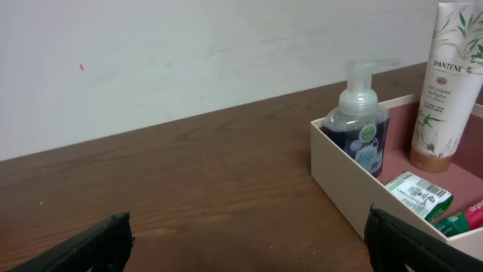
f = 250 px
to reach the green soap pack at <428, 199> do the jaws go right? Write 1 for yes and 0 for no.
1
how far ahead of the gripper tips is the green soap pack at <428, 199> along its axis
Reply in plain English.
The fingertips would draw even with the green soap pack at <428, 199> after a forward move of 134 millimeters.
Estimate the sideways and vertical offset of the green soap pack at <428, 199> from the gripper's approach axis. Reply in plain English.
To line the gripper up with the green soap pack at <428, 199> in its own frame, it should move 200 millimeters right and 104 millimeters down.
